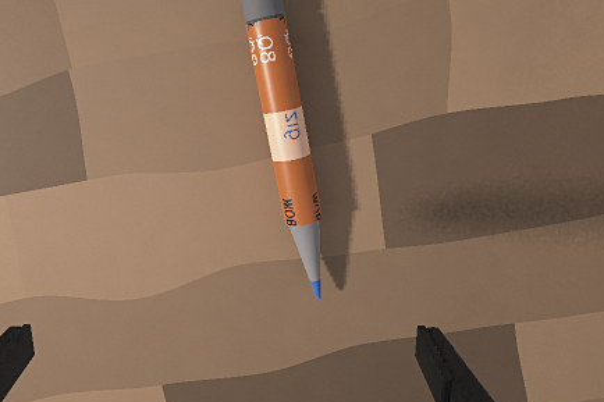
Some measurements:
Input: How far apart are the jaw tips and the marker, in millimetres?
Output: From the end effector fingertips to the marker it is 81 mm.
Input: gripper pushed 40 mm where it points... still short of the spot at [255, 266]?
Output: Yes
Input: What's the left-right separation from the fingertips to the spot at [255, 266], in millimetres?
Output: With respect to the gripper tips, the lateral displacement of the spot at [255, 266] is 5 mm to the right.
